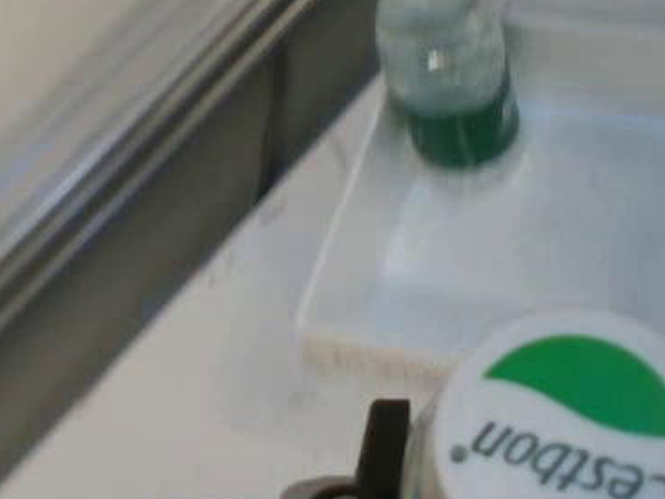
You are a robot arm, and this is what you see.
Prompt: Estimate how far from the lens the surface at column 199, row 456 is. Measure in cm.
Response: 60.7 centimetres

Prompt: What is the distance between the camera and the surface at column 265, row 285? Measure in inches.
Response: 25.3 inches

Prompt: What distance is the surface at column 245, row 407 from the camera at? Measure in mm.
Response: 612 millimetres

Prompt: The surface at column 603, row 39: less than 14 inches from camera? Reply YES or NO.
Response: NO

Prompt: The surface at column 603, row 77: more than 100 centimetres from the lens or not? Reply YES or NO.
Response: NO

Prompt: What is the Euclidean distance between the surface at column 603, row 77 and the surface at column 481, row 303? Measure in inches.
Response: 5.5 inches

